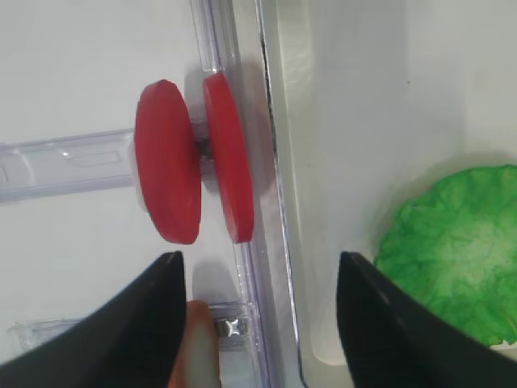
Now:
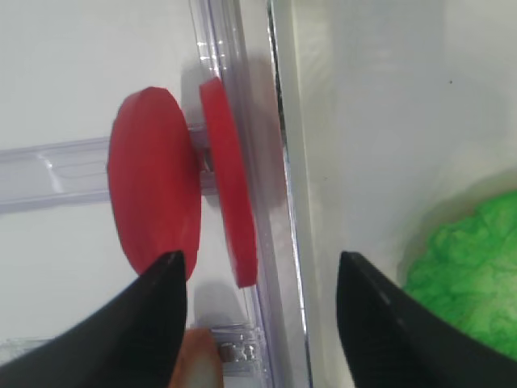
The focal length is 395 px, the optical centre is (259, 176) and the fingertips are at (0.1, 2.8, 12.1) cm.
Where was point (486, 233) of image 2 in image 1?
[443, 207]
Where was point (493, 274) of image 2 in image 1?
[452, 243]
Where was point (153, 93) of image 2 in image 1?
[166, 86]
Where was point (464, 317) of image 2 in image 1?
[430, 283]
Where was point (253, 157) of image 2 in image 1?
[246, 147]
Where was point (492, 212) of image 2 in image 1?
[447, 188]
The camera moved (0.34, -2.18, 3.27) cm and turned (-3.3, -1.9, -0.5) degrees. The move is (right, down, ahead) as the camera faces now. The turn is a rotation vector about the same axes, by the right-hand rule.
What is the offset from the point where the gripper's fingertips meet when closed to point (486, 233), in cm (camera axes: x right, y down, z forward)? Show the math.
In image 1: (443, 207)
Lens distortion: small
With the camera's turn undone = (443, 207) rotated by (3.3, 1.9, 0.5) degrees = (458, 186)
Shift in y = 186 − 233 = -47 px
Pixels from centre = 186 − 176 = 10 px
Depth = (focal length × move down − pixels from centre × move ahead) / shift = (395 × (-2.18) − 10 × 3.27) / (-47) = (-861.1 − 32.7) / (-47) = -893.8 / (-47) = 19.0 cm
Right of the camera = (x − centre x) × depth / focal length = (486 − 259) × 19.0 / 395 = 10.9 cm
Down from the camera = (y − centre y) × depth / focal length = (233 − 176) × 19.0 / 395 = 2.7 cm
Offset = (right, down, depth) − fingertips = (10.9, 2.7, 19.0) − (0.1, 2.8, 12.1) = (10.8, -0.1, 6.9) cm
Would the fingertips close on that exact spot? no
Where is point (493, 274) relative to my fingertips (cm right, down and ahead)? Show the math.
In image 1: (452, 243)
Lens distortion: small
With the camera's turn undone = (452, 243) rotated by (3.3, 1.9, 0.5) degrees = (466, 222)
Shift in y = 222 − 274 = -52 px
Pixels from centre = 222 − 176 = 46 px
Depth = (focal length × move down − pixels from centre × move ahead) / shift = (395 × (-2.18) − 46 × 3.27) / (-52) = (-861.1 − 150.42) / (-52) = -1011.52 / (-52) = 19.5 cm
Right of the camera = (x − centre x) × depth / focal length = (493 − 259) × 19.5 / 395 = 11.6 cm
Down from the camera = (y − centre y) × depth / focal length = (274 − 176) × 19.5 / 395 = 4.8 cm
Offset = (right, down, depth) − fingertips = (11.6, 4.8, 19.5) − (0.1, 2.8, 12.1) = (11.5, 2.0, 7.4) cm
Would the fingertips close on that exact spot? no
